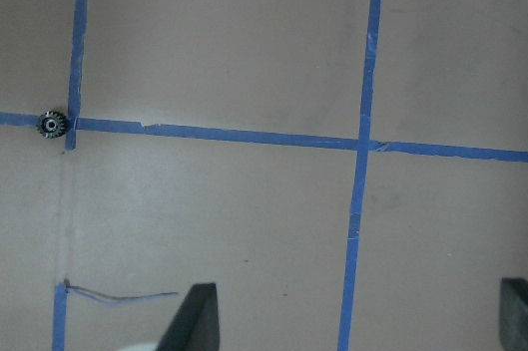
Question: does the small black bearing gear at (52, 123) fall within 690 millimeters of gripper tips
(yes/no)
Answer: yes

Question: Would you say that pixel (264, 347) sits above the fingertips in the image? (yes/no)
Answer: no

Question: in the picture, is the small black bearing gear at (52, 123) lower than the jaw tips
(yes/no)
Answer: no

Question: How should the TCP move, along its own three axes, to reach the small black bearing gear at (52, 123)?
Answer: left by 234 millimeters, then up by 33 millimeters, then forward by 225 millimeters

